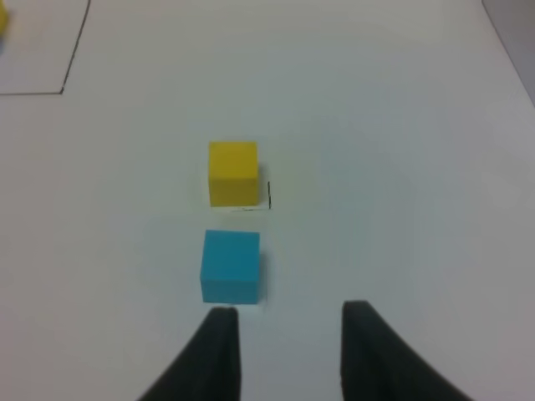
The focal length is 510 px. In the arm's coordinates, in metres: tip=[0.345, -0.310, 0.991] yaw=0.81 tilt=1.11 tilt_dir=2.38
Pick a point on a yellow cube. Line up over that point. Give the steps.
Yellow cube: pixel (232, 173)
Going straight down, the gripper lands: below the picture
Gap right in the picture ≈ -0.022 m
Gap up in the picture ≈ 0.232 m
Picture right, in the arm's axes = (cos(yaw), sin(yaw)) = (cos(0.81), sin(0.81)) = (0.689, 0.724)
Picture up, in the arm's axes = (-sin(yaw), cos(yaw)) = (-0.724, 0.689)
Move = gap right × picture right + gap up × picture up = -0.022 × (0.689, 0.724) + 0.232 × (-0.724, 0.689) = (-0.183, 0.144) m
New position = tip + move = (0.345, -0.310) + (-0.183, 0.144) = (0.162, -0.166) m
Distance to move = √((-0.183)² + 0.144²) = 0.233 m
Lined up before moving (within 0.02 m)? 0.233 ≥ 0.02, so no
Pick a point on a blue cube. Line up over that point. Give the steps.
Blue cube: pixel (231, 266)
Going straight down, the gripper lands: below the picture
Gap right in the picture ≈ -0.020 m
Gap up in the picture ≈ 0.148 m
Picture right, in the arm's axes = (cos(yaw), sin(yaw)) = (cos(0.81), sin(0.81)) = (0.689, 0.724)
Picture up, in the arm's axes = (-sin(yaw), cos(yaw)) = (-0.724, 0.689)
Move = gap right × picture right + gap up × picture up = -0.020 × (0.689, 0.724) + 0.148 × (-0.724, 0.689) = (-0.121, 0.087) m
New position = tip + move = (0.345, -0.310) + (-0.121, 0.087) = (0.224, -0.223) m
Distance to move = √((-0.121)² + 0.087²) = 0.149 m
Lined up before moving (within 0.02 m)? 0.149 ≥ 0.02, so no
